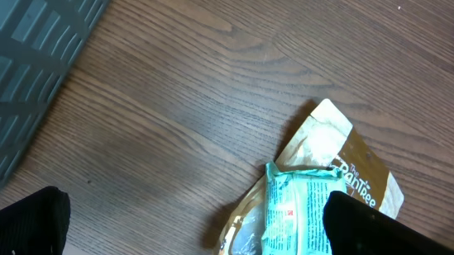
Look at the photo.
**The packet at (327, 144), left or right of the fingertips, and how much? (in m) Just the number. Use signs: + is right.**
0.132

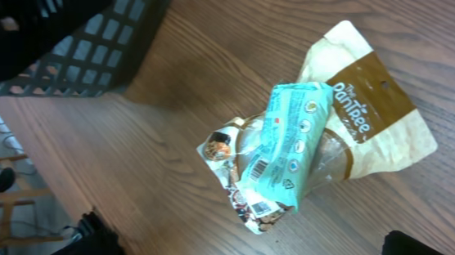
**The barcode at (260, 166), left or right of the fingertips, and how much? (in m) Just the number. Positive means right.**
0.003

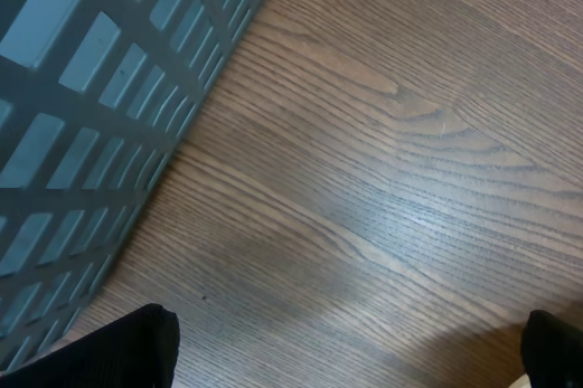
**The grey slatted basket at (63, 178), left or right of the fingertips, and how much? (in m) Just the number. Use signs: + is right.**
-0.114

